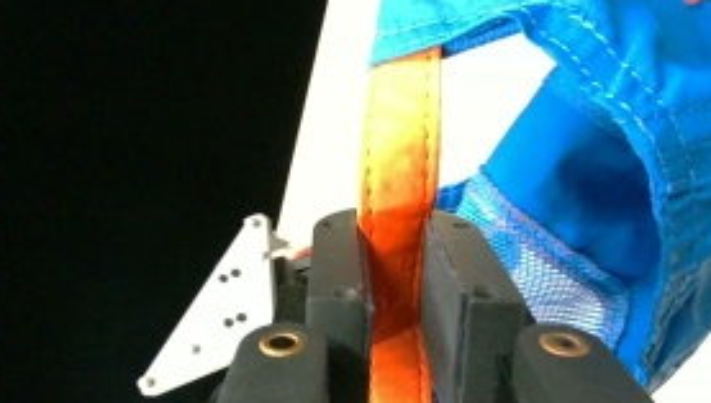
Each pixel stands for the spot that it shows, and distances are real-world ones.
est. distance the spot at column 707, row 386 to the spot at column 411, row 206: 23.8 cm.
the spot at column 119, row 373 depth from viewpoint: 141.0 cm.
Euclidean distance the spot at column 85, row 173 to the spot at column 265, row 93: 45.2 cm.
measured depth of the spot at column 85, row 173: 122.2 cm.
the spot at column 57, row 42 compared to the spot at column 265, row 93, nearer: The spot at column 57, row 42.
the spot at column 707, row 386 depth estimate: 26.6 cm.
